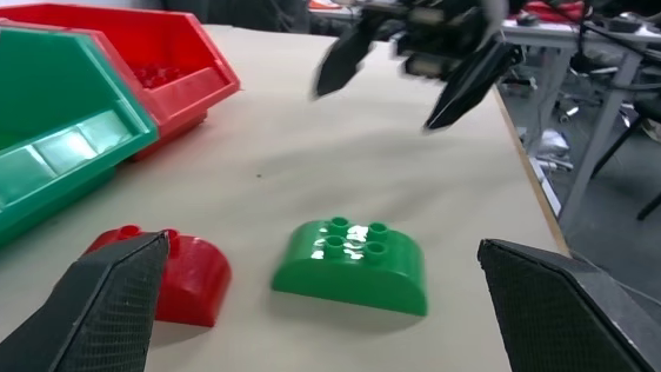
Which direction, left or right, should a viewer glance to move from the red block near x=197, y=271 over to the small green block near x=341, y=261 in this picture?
right
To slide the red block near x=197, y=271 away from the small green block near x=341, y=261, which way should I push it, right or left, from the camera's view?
left
